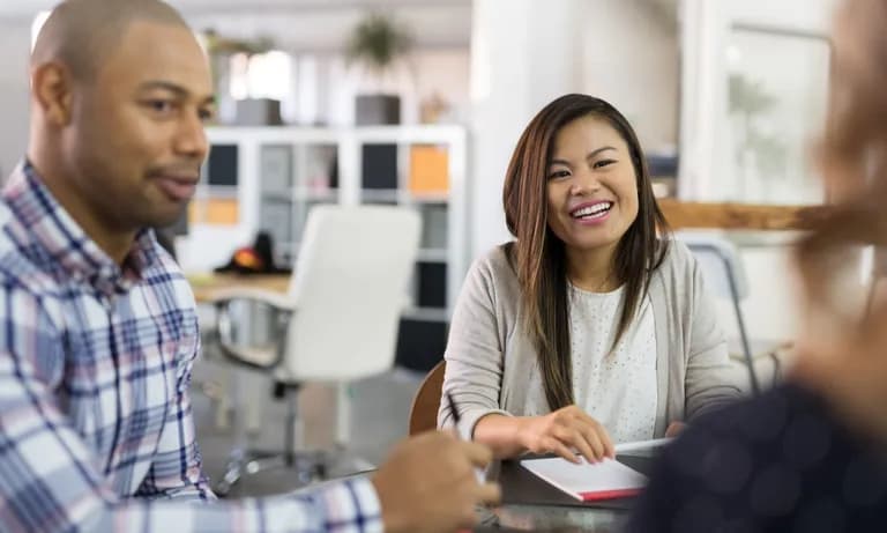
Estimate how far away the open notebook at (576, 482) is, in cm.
105.0
